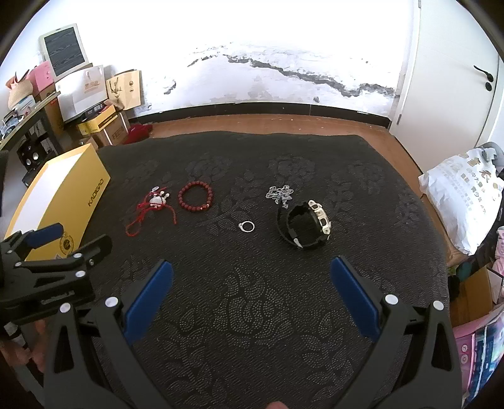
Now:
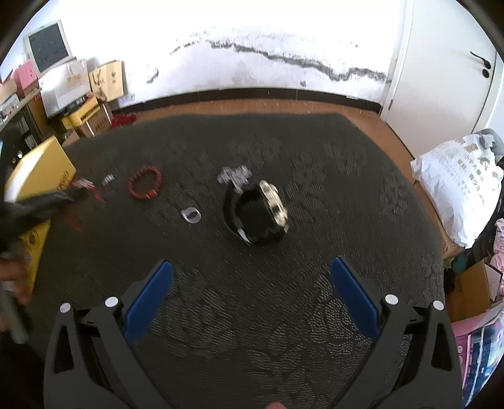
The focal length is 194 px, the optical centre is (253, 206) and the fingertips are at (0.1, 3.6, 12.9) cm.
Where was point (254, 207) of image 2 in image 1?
[302, 219]
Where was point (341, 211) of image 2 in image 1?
[366, 223]
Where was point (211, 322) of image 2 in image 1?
[271, 315]
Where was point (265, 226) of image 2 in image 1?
[315, 235]
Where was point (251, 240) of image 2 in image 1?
[303, 246]
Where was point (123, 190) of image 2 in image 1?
[173, 202]
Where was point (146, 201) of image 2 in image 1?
[199, 213]
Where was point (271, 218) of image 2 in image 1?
[319, 228]
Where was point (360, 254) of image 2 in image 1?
[381, 257]
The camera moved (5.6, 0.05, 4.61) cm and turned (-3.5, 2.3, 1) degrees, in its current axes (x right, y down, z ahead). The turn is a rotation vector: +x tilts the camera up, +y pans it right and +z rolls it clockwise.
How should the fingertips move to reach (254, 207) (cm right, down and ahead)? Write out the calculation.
In image 1: (302, 219)
Lens distortion: small
Without the rotation = (302, 219) rotated by (3.5, -2.3, -1) degrees = (294, 206)
Parallax in x = 294 - 254 = 40 px
Pixels from centre = 294 - 253 = 41 px
Depth = (focal length * move right - pixels from centre * move ahead) / parallax = (194 * 5.6 - 41 * 4.61) / 40 = (1086.4 - 189.01) / 40 = 897.39 / 40 = 22.4 cm
Right of the camera = (x - centre x) * depth / focal length = (254 - 253) * 22.4 / 194 = 0.1 cm
Down from the camera = (y - centre y) * depth / focal length = (207 - 206) * 22.4 / 194 = 0.1 cm
From the fingertips = (right, down, depth) - fingertips = (0.1, 0.1, 22.4) - (0.1, 3.6, 12.9) = (0.0, -3.5, 9.5) cm
Is that point where the fingertips would close? no
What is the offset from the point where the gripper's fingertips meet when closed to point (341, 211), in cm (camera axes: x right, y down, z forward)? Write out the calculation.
In image 1: (366, 223)
Lens distortion: too large to triangulate
Depth by eye ~ 23.1 cm
Right of the camera ~ 11.4 cm
Down from the camera ~ 0.7 cm
From the fingertips = (right, down, depth) - fingertips = (11.4, 0.7, 23.1) - (0.1, 3.6, 12.9) = (11.3, -2.9, 10.2) cm
Is that point where the fingertips would close? no
